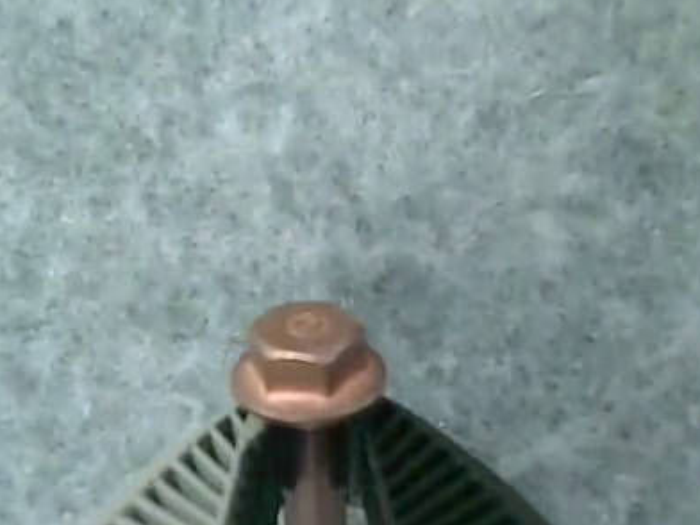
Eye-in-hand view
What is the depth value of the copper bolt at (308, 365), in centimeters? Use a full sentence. Along the camera's viewing axis, the copper bolt at (308, 365) is 11.2 cm out.
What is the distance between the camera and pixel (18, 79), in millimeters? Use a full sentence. Pixel (18, 79) appears at a camera distance of 157 mm.
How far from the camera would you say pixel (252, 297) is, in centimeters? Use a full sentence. In this image, the depth of pixel (252, 297) is roughly 15.3 cm.
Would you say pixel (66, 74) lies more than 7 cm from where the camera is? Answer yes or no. Yes
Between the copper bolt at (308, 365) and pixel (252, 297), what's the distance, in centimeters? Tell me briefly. Straight-line distance, the copper bolt at (308, 365) to pixel (252, 297): 4.3 cm.
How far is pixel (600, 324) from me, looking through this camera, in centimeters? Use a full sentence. From the viewpoint of this photo, pixel (600, 324) is 15.0 cm away.
